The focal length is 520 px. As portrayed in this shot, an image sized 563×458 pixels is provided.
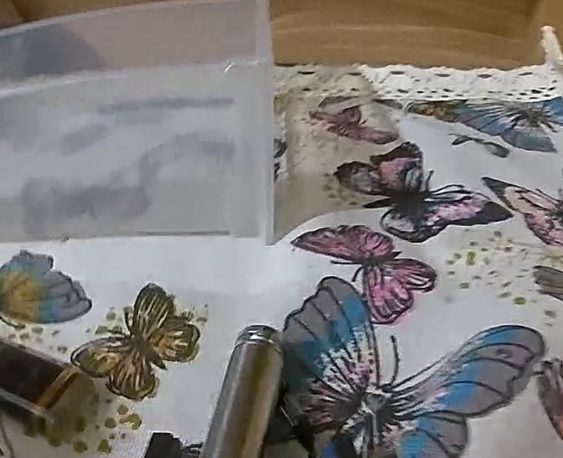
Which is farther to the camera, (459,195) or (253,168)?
(459,195)

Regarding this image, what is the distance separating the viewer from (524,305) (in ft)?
0.49

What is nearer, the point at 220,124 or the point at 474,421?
the point at 474,421

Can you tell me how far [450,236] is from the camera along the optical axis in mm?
208

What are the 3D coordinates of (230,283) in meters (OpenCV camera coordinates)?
(-0.018, 0.019, 0.185)

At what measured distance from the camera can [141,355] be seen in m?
0.16

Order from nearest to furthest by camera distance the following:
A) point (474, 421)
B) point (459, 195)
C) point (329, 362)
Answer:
point (474, 421) → point (329, 362) → point (459, 195)

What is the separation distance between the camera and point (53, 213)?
20.3 centimetres

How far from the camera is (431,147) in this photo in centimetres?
27.3

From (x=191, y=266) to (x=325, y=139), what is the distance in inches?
4.82

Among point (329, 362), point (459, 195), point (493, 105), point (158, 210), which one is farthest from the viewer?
point (493, 105)

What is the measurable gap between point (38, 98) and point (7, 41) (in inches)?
7.07

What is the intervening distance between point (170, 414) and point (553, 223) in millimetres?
190

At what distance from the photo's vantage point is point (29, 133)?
0.587ft

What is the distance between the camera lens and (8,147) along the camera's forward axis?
18.2 centimetres

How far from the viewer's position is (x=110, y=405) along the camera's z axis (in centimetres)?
14.1

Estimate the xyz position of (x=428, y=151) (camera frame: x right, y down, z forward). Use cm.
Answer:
(7.9, -4.4, 27.0)

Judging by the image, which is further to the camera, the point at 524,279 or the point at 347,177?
the point at 347,177

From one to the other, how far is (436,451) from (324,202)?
13.5cm

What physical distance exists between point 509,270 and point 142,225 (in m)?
0.14

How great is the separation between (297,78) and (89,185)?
0.20m

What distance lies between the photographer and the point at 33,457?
124mm

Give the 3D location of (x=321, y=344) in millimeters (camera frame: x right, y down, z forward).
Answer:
(13, 36, 161)
